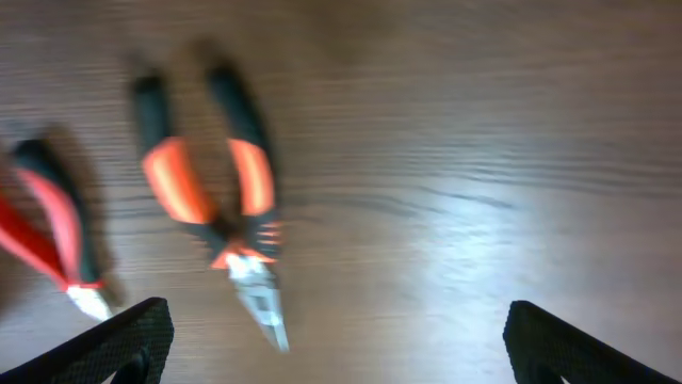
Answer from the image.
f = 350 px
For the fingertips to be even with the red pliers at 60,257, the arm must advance 3.0 in.
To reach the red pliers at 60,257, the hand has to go left.
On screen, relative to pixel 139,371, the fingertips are higher.
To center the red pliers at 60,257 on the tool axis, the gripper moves 5.8 in left and 1.4 in down.
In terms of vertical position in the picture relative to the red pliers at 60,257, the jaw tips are further down.
